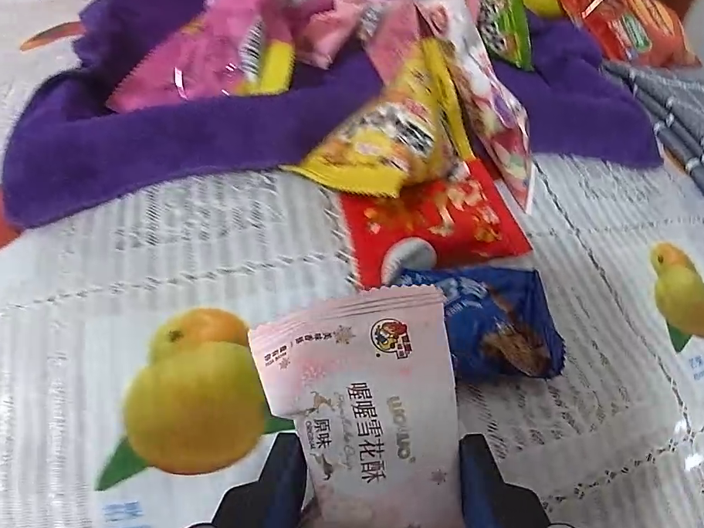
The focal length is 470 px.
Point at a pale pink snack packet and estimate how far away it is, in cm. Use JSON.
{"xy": [369, 401], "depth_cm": 10.9}
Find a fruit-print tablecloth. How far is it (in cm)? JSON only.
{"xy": [2, 407], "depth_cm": 13.5}
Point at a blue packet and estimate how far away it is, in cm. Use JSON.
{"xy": [492, 330], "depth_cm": 16.7}
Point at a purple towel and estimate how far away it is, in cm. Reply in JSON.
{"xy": [172, 144], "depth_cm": 18.6}
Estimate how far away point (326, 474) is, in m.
0.102
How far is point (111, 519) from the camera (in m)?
0.124
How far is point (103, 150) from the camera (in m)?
0.173
